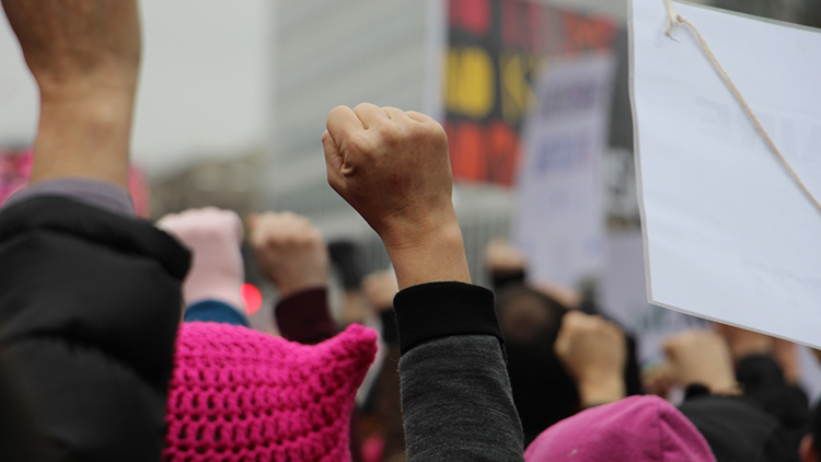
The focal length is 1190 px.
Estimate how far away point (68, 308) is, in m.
0.789
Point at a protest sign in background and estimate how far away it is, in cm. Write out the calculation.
Location: (565, 170)
Edge pixels: (556, 281), (576, 58)
Size in the image = √((576 − 556)² + (281 − 58)²) = 224 px
Actual size ≈ 68.7 cm
Depth = focal length × actual size ÷ size in the image = 1190 × 68.7 ÷ 224 = 365.0 cm
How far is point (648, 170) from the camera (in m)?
1.046
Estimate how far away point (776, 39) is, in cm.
116.5
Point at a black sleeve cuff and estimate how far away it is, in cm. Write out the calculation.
Location: (443, 313)
Edge pixels: (396, 315), (494, 310)
Size in the image = √((494 − 396)² + (315 − 310)²) = 98 px
Actual size ≈ 7.9 cm
Depth = focal length × actual size ÷ size in the image = 1190 × 7.9 ÷ 98 = 95.9 cm
